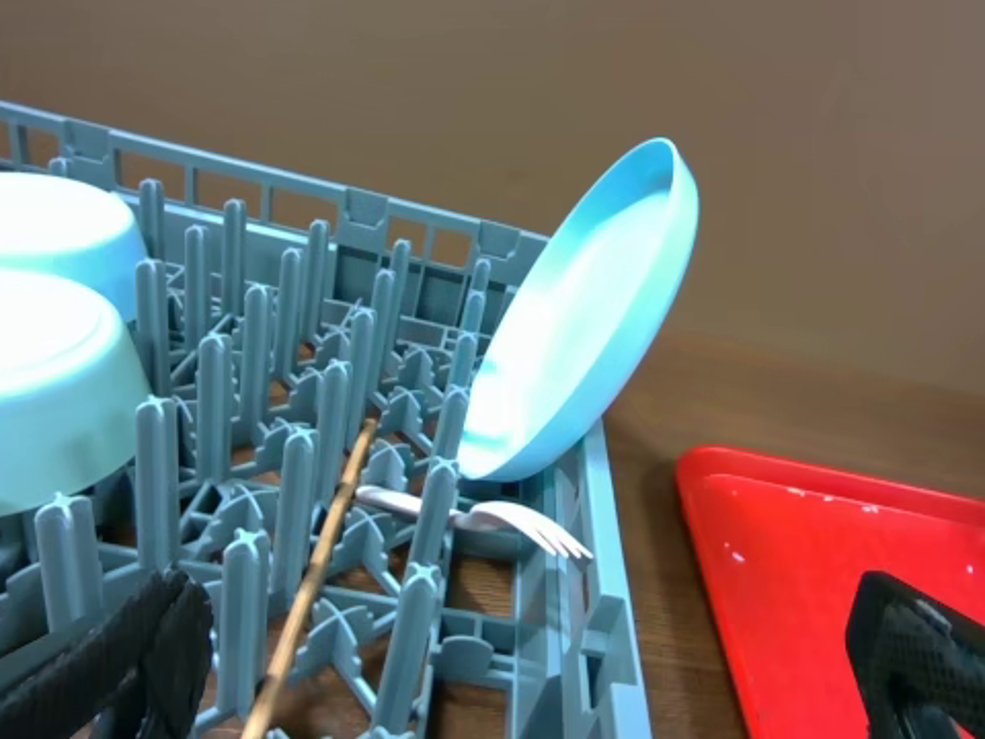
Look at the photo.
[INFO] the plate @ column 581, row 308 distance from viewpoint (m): 0.356
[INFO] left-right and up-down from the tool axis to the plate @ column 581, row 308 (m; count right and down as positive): [0.026, 0.055]
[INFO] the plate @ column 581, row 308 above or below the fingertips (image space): above
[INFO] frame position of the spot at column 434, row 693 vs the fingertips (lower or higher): lower
